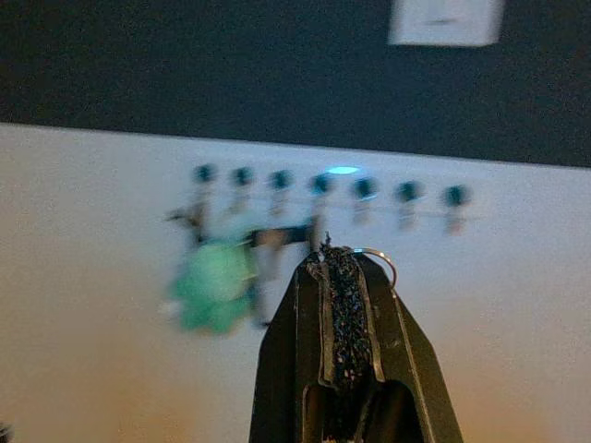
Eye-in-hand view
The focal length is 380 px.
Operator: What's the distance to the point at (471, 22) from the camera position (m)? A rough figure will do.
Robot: It's about 0.31 metres away.
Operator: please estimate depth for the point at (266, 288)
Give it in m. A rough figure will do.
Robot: Roughly 0.34 metres from the viewpoint.
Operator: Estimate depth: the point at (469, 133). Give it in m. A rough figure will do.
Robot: Depth: 0.31 metres.
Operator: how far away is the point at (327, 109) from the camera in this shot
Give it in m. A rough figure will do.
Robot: About 0.33 metres from the camera.
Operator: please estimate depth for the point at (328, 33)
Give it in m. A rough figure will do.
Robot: Depth: 0.33 metres.
